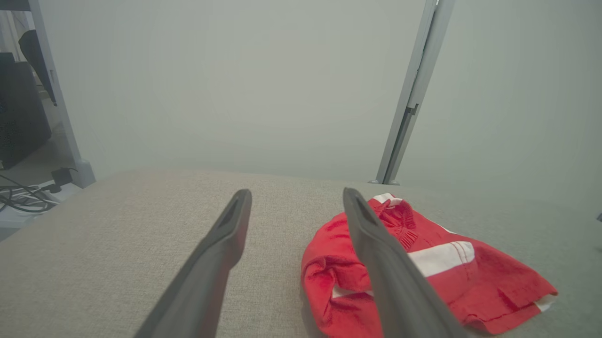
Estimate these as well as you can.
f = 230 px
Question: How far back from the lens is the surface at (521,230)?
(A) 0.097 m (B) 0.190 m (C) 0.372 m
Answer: (C) 0.372 m

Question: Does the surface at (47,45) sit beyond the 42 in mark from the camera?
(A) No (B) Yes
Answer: (A) No

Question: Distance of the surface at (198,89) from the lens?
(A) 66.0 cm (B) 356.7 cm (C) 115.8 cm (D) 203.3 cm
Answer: (A) 66.0 cm

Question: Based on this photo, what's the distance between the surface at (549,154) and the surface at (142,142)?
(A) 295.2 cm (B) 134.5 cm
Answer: (B) 134.5 cm

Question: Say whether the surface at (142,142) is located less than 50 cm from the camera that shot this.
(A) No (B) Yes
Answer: (A) No

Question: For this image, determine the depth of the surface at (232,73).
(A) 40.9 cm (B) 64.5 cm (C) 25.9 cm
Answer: (B) 64.5 cm

